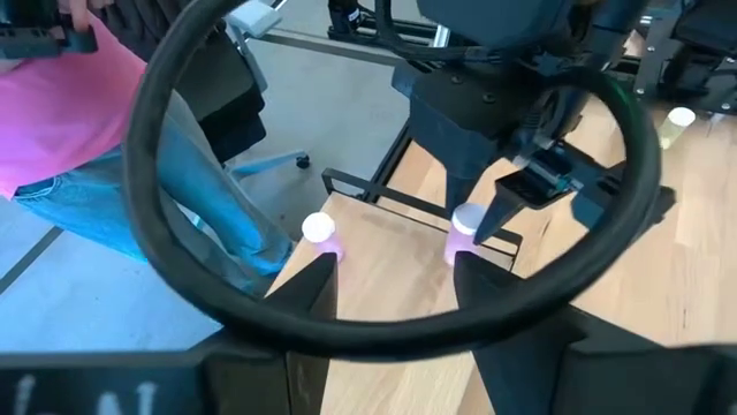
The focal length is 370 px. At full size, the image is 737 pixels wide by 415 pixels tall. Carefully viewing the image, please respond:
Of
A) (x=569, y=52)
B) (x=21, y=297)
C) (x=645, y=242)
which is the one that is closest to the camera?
(x=569, y=52)

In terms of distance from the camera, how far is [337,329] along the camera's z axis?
62 millimetres

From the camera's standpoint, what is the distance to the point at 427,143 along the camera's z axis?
18.8 centimetres

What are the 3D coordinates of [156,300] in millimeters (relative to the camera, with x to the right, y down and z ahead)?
(-856, 393, 1482)

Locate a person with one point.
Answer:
(104, 127)

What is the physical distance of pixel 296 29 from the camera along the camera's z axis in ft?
7.740

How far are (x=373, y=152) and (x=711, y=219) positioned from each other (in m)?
1.314

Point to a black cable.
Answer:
(380, 329)

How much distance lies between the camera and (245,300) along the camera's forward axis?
0.065 metres

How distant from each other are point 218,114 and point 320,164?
0.681 metres

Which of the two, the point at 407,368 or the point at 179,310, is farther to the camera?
the point at 179,310

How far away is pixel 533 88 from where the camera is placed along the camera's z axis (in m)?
0.173

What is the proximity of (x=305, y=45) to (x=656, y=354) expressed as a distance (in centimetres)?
245.0

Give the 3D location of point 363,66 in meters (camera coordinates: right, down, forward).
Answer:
(-0.022, -0.760, 2.047)

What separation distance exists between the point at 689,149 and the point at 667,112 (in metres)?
0.075

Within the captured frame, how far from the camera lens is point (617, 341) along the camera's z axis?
0.057 m

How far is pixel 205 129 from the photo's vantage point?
42.25 inches

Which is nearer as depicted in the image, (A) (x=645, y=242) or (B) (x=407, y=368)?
(B) (x=407, y=368)

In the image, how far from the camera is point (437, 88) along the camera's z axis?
0.180 meters
